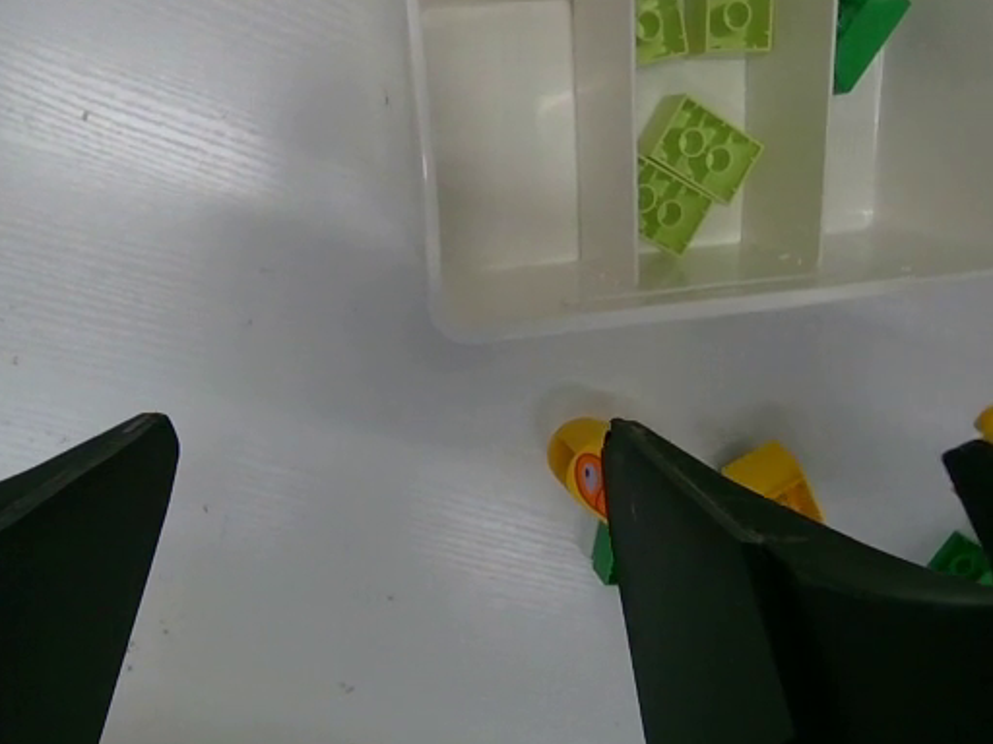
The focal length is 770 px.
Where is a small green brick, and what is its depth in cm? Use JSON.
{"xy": [685, 138], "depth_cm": 35.6}
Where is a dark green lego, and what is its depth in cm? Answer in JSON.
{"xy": [875, 4], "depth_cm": 33.8}
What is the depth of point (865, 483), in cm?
43.8
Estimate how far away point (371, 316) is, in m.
0.372
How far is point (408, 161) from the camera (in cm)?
35.6
